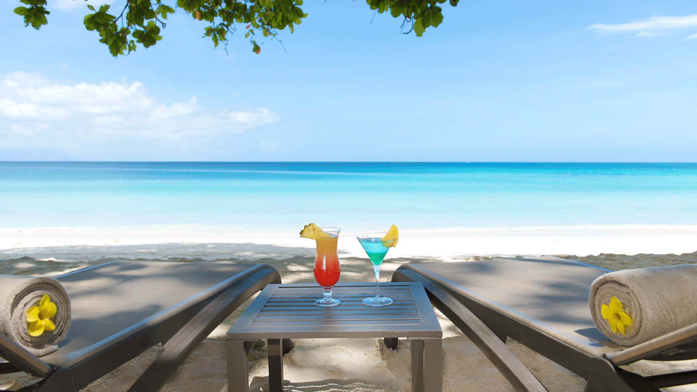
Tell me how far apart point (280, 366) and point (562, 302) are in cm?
112

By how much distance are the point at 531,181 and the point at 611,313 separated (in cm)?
2266

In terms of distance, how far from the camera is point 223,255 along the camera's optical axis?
4.33m

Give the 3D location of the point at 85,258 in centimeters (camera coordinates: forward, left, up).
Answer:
(400, 294, -70)

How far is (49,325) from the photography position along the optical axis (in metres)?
0.94

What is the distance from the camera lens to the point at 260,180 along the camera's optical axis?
76.1 feet

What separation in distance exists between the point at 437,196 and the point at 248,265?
12.2m

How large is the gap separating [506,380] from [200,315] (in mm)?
1319

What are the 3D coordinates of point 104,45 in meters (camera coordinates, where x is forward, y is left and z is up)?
(2.48, 1.69, 1.04)

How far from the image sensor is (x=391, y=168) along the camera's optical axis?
138 ft

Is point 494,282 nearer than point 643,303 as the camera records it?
No

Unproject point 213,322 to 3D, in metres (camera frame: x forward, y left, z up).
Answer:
(1.26, 0.48, -0.45)

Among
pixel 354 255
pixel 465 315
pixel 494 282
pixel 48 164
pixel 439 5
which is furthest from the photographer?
pixel 48 164

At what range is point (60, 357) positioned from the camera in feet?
3.02

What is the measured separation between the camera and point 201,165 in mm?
50406

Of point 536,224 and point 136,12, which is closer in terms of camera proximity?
point 136,12

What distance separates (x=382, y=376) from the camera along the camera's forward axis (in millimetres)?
1567

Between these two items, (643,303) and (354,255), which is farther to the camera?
(354,255)

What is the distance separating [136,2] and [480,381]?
2932 millimetres

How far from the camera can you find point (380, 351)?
1790 millimetres

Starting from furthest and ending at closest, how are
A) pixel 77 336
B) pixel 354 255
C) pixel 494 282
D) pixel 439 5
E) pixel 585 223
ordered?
pixel 585 223 > pixel 354 255 > pixel 439 5 > pixel 494 282 > pixel 77 336

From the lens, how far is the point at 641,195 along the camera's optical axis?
13.8 metres

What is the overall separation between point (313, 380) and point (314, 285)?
0.43m
